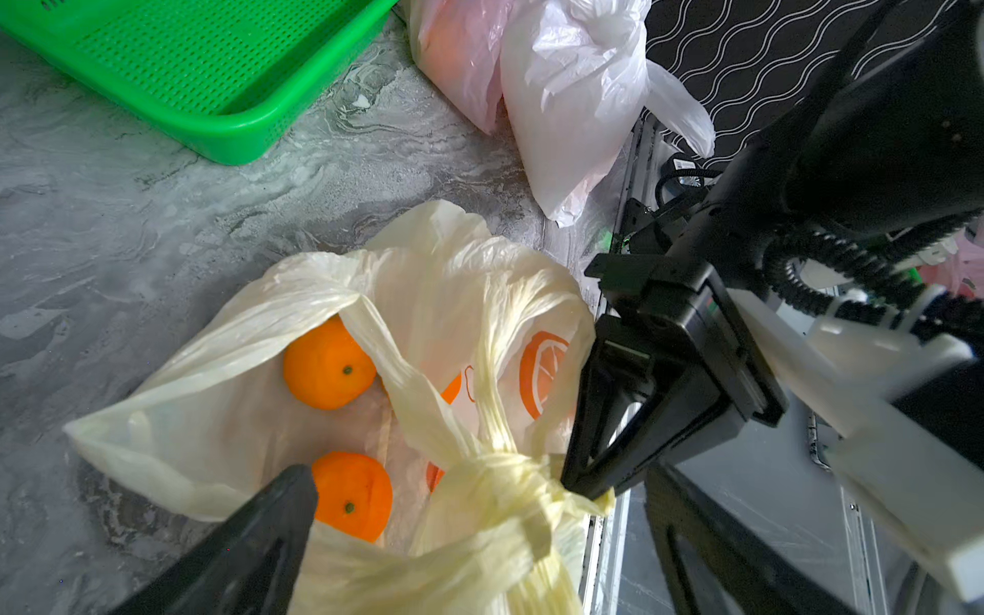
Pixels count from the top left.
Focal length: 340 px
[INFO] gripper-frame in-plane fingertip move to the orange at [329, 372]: 126 mm left and 94 mm down.
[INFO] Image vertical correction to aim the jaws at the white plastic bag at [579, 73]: Up.
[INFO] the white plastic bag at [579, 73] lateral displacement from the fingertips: 101 mm right.
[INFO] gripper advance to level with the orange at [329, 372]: 160 mm.
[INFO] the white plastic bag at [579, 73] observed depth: 365 mm.
